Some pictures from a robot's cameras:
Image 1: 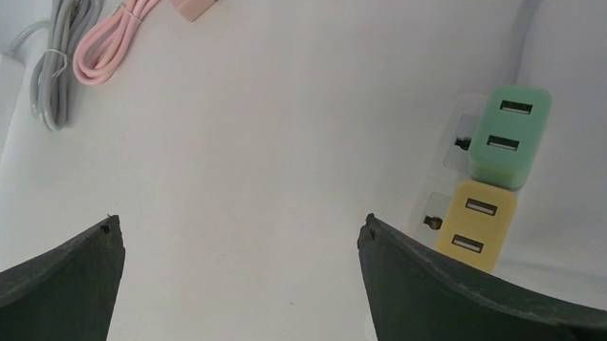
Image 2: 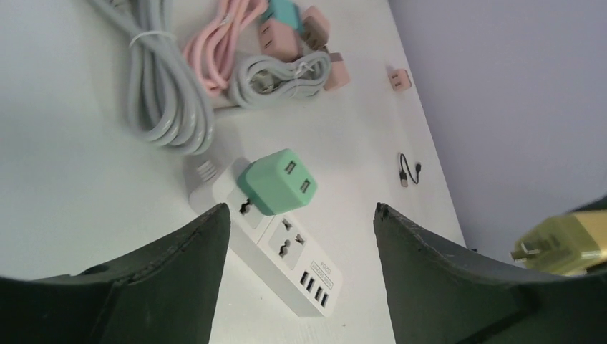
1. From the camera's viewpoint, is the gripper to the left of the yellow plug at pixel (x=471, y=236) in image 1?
Yes
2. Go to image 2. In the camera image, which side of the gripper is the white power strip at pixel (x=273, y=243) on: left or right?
Left
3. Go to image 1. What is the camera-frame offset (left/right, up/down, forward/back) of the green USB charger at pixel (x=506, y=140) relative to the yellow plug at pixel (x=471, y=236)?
Right: 1.8 cm, up: 4.4 cm and forward: 0.3 cm
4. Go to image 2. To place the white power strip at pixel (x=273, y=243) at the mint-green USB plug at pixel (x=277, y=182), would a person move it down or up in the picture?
Up
